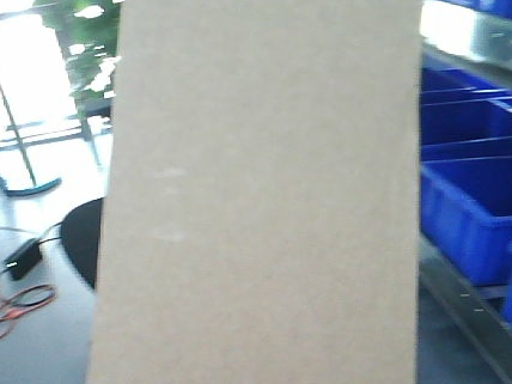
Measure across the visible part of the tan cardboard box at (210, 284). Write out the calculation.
Physical size ≈ 4.4 cm
Opposite edges: (99, 282), (417, 289)
Size in the image = √((417 - 99)² + (289 - 282)²) = 318 px
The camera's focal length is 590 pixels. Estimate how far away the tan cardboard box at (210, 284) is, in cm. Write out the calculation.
Distance from the camera = focal length × physical size / size in the image = 590 × 4.4 / 318 = 8.2 cm
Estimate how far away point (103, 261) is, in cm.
8.4
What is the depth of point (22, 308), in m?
2.10
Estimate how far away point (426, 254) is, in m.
1.43
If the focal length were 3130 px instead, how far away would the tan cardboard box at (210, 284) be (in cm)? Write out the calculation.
Distance from the camera = focal length × physical size / size in the image = 3130 × 4.4 / 318 = 43.3 cm
